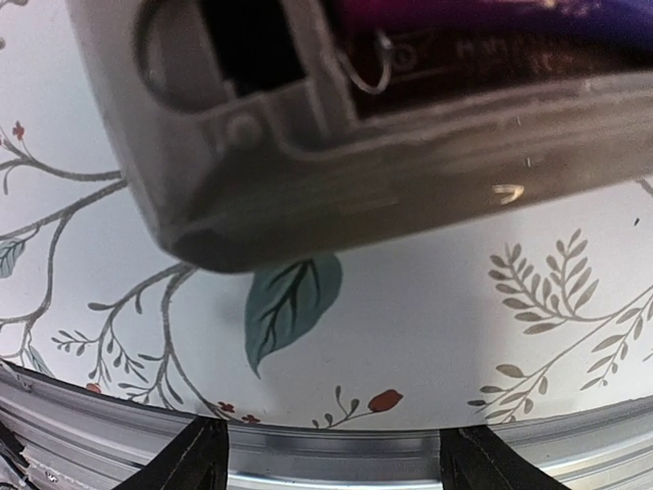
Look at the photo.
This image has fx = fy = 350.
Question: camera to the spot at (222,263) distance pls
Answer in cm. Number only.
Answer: 5.8

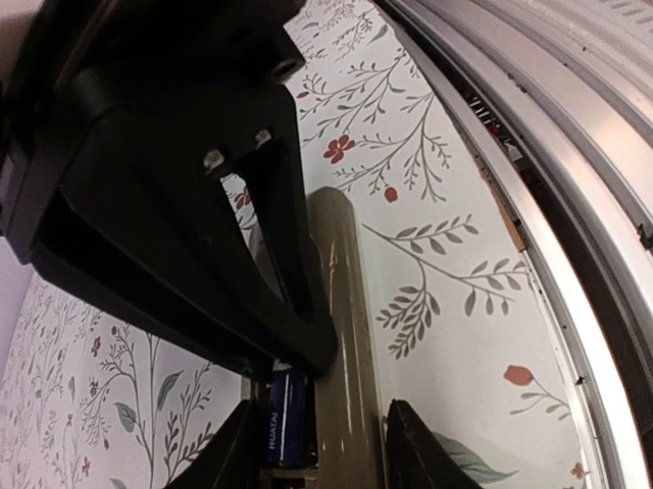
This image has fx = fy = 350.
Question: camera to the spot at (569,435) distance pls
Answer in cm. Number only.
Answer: 6.7

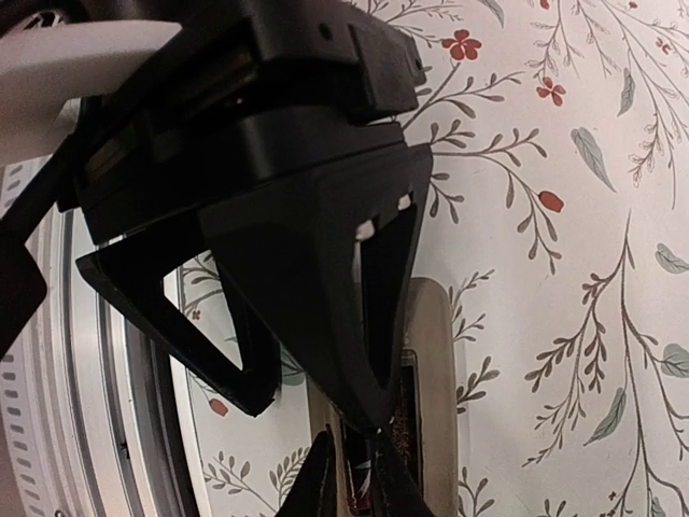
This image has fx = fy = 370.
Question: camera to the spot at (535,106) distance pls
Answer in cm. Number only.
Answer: 13.6

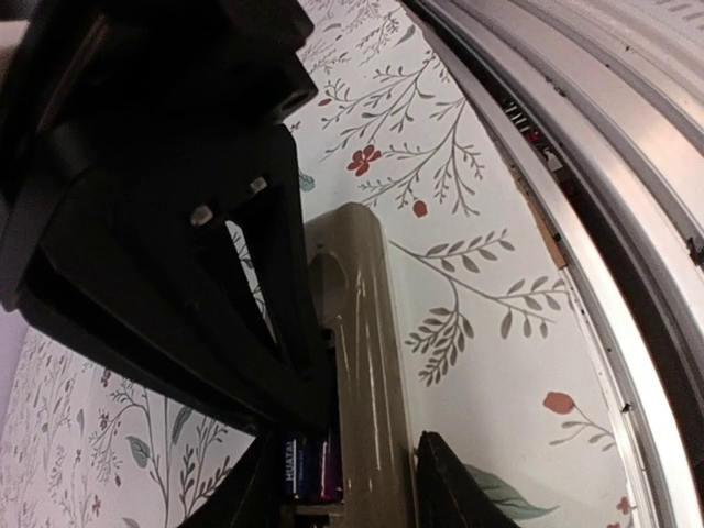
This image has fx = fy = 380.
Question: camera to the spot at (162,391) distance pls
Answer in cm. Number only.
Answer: 7.7

